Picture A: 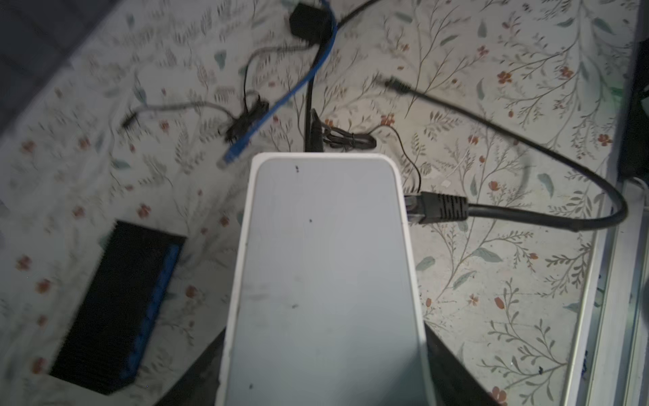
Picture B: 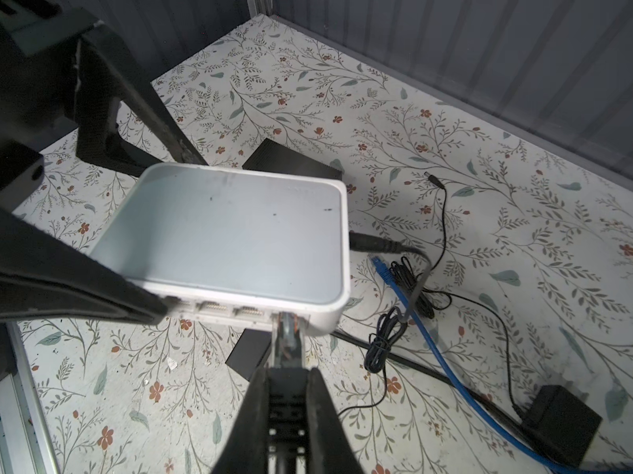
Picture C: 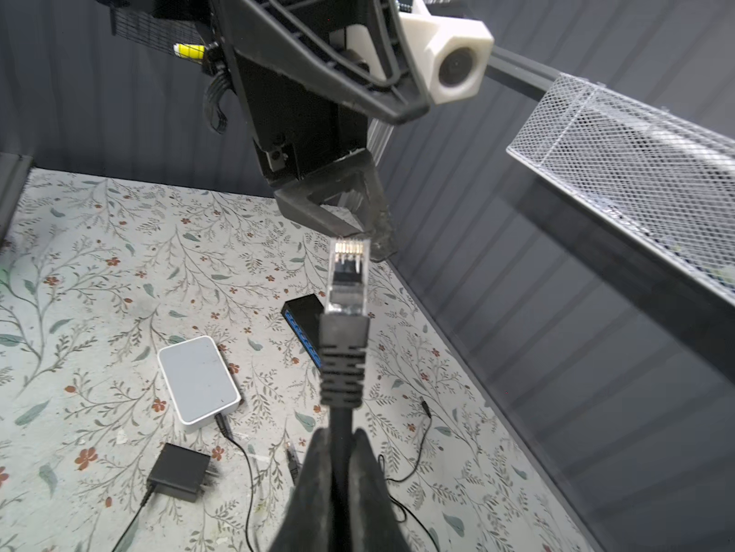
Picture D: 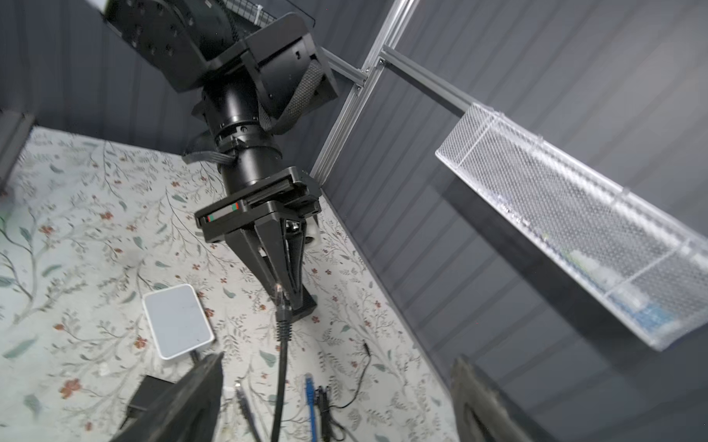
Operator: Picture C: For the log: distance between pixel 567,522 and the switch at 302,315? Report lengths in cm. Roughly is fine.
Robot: 49 cm
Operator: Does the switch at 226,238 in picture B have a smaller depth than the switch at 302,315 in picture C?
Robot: yes
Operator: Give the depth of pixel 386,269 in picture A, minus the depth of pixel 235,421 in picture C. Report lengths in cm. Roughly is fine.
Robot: -29 cm
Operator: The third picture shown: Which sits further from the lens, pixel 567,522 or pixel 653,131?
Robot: pixel 567,522
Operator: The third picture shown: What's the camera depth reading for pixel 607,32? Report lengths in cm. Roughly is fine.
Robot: 49 cm
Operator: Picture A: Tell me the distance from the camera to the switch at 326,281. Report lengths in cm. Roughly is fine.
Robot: 9 cm
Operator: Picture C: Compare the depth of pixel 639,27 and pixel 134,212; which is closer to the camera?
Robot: pixel 639,27
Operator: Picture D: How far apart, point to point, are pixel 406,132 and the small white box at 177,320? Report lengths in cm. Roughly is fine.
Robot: 67 cm
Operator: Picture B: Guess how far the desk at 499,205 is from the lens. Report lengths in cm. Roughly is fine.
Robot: 39 cm
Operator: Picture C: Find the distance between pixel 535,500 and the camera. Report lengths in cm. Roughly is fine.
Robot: 50 cm
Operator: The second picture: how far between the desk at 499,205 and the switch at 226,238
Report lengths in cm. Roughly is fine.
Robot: 40 cm
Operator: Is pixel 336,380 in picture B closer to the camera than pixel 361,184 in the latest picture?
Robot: yes
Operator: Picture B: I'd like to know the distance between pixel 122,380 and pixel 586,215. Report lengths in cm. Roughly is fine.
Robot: 61 cm
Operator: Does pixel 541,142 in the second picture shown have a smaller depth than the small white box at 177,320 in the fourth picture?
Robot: no
